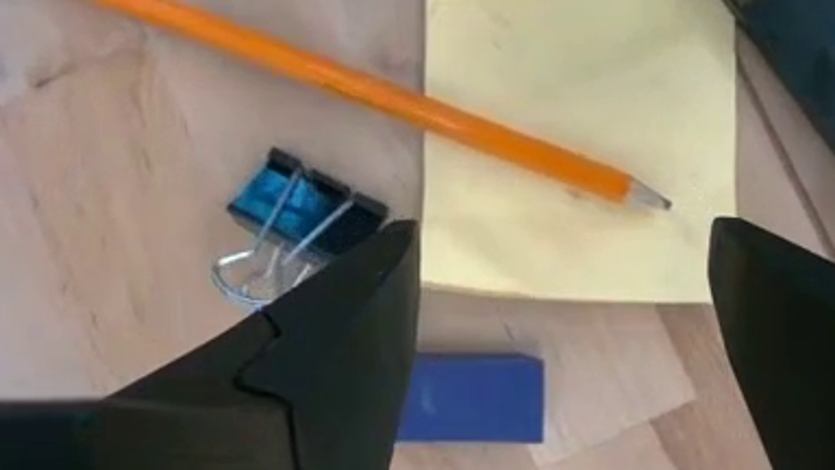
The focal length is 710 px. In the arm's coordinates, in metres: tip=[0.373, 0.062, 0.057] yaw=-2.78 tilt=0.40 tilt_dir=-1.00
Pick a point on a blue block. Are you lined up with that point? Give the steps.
Blue block: at (468, 397)
Spot straight below the gripper: (579, 221)
Gap right in the image ≈ -0.027 m
Gap up in the image ≈ -0.042 m
Image right, in the arm's axes = (cos(yaw), sin(yaw)) = (cos(-2.78), sin(-2.78)) = (-0.935, -0.354)
Image up, in the arm's axes = (-sin(yaw), cos(yaw)) = (0.354, -0.935)
Move = gap right × image right + gap up × image up = -0.027 × (-0.935, -0.354) + (-0.042) × (0.354, -0.935) = (0.010, 0.049) m
New position = tip + move = (0.373, 0.062) + (0.010, 0.049) = (0.383, 0.111) m
Length of the move = √(0.010² + 0.049²) = 0.050 m
Lined up (within 0.02 m)? 0.050 ≥ 0.02, so no
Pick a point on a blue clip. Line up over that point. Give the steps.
Blue clip: at (283, 209)
Spot straight below the gripper: (579, 221)
Gap right in the image ≈ -0.070 m
Gap up in the image ≈ 0.003 m
Image right, in the arm's axes = (cos(yaw), sin(yaw)) = (cos(-2.78), sin(-2.78)) = (-0.935, -0.354)
Image up, in the arm's axes = (-sin(yaw), cos(yaw)) = (0.354, -0.935)
Move = gap right × image right + gap up × image up = -0.070 × (-0.935, -0.354) + 0.003 × (0.354, -0.935) = (0.067, 0.022) m
New position = tip + move = (0.373, 0.062) + (0.067, 0.022) = (0.440, 0.084) m
Length of the move = √(0.067² + 0.022²) = 0.071 m
Already lined up (within 0.02 m)? 0.071 ≥ 0.02, so no
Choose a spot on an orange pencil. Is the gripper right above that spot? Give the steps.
Orange pencil: at (309, 70)
Spot straight below the gripper: (579, 221)
Gap right in the image ≈ -0.065 m
Gap up in the image ≈ 0.036 m
Image right, in the arm's axes = (cos(yaw), sin(yaw)) = (cos(-2.78), sin(-2.78)) = (-0.935, -0.354)
Image up, in the arm's axes = (-sin(yaw), cos(yaw)) = (0.354, -0.935)
Move = gap right × image right + gap up × image up = -0.065 × (-0.935, -0.354) + 0.036 × (0.354, -0.935) = (0.074, -0.011) m
New position = tip + move = (0.373, 0.062) + (0.074, -0.011) = (0.447, 0.051) m
Length of the move = √(0.074² + (-0.011)²) = 0.075 m
Lined up (within 0.02 m)? 0.075 ≥ 0.02, so no
